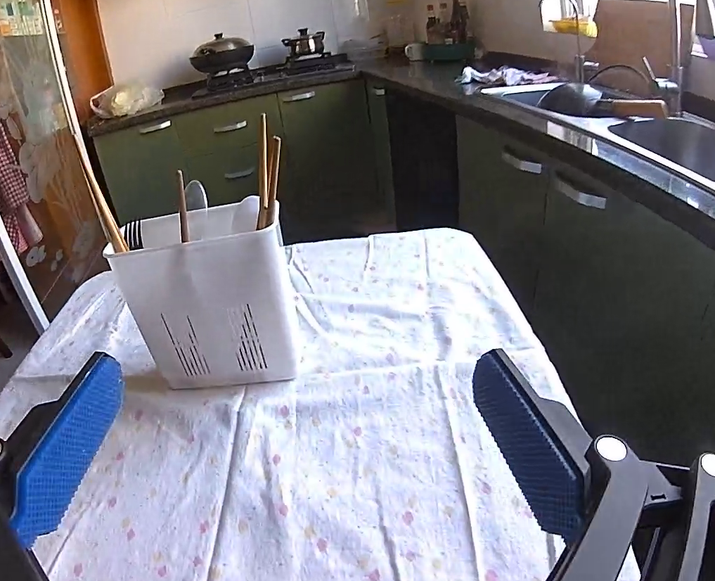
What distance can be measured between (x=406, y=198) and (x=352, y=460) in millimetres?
1477

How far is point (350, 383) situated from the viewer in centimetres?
38.8

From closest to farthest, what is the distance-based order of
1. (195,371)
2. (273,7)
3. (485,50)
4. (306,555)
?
(306,555), (195,371), (485,50), (273,7)

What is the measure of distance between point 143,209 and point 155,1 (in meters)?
1.185

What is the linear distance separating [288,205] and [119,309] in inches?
62.90

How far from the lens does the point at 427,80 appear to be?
131.2 centimetres

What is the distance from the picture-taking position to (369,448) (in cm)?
33.2

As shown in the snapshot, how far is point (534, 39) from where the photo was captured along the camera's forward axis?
4.458 feet

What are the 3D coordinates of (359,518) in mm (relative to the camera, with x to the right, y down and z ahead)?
(7, 162, 279)

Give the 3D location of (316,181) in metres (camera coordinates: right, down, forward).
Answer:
(-0.190, -0.521, 2.019)

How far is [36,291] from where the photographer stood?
3.589 ft

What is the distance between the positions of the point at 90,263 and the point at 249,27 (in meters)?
1.511

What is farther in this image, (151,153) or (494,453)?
(151,153)

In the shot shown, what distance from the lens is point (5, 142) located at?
98.5cm

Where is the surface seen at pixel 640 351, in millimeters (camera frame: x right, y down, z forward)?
(455, 109, 580)

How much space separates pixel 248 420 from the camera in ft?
1.163

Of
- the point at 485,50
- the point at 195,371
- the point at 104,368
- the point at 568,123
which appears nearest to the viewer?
the point at 104,368

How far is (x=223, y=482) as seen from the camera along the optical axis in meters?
0.308

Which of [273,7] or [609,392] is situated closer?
[609,392]

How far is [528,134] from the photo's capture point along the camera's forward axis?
29.80 inches

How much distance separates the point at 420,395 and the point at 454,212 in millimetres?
977

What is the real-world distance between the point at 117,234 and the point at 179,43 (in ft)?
7.207

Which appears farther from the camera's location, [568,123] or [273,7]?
[273,7]
